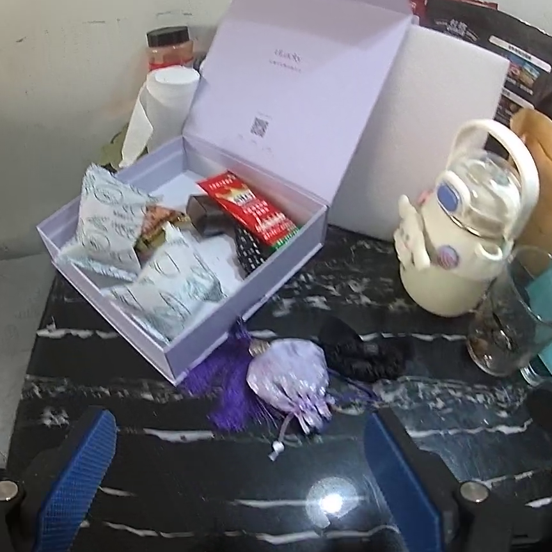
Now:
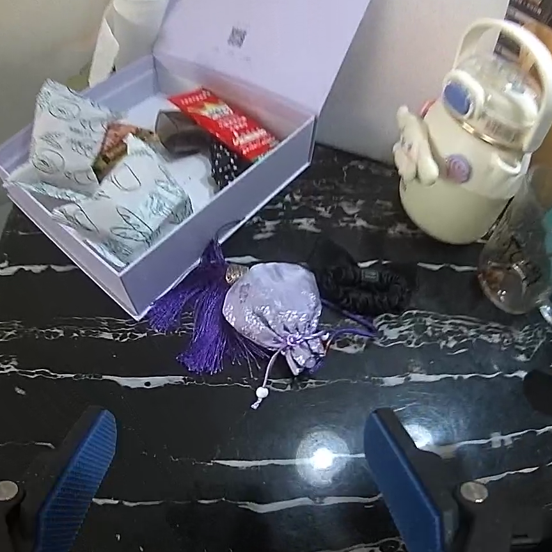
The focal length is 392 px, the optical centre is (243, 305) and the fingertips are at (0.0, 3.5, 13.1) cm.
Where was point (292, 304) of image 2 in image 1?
[304, 375]
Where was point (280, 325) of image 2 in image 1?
[294, 392]
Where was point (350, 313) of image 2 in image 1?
[353, 380]
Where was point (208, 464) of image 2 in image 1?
[232, 504]
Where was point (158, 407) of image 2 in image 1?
[192, 457]
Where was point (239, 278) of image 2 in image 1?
[261, 353]
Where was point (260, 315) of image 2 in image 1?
[277, 384]
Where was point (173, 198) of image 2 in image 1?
[206, 283]
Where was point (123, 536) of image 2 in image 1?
out of view
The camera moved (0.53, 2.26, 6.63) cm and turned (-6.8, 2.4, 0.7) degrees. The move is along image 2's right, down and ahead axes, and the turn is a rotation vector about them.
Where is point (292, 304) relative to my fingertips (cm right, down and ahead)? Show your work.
Match in image 1: (304, 375)
Lens distortion: too large to triangulate
Depth by eye ≈ 29.4 cm
Right of the camera = (x − centre x) × depth / focal length = (292 − 243) × 29.4 / 392 = 3.7 cm
Down from the camera = (y − centre y) × depth / focal length = (304 − 305) × 29.4 / 392 = -0.1 cm
Offset = (right, down, depth) − fingertips = (3.7, -0.1, 29.4) − (0.0, 3.5, 13.1) = (3.7, -3.6, 16.3) cm
Between the fingers? no
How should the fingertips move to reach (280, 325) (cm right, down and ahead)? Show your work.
Match in image 1: (294, 392)
Lens distortion: too large to triangulate
Depth by eye ≈ 29.3 cm
Right of the camera = (x − centre x) × depth / focal length = (280 − 243) × 29.3 / 392 = 2.8 cm
Down from the camera = (y − centre y) × depth / focal length = (325 − 305) × 29.3 / 392 = 1.5 cm
Offset = (right, down, depth) − fingertips = (2.8, 1.5, 29.3) − (0.0, 3.5, 13.1) = (2.8, -2.0, 16.2) cm
Between the fingers? no
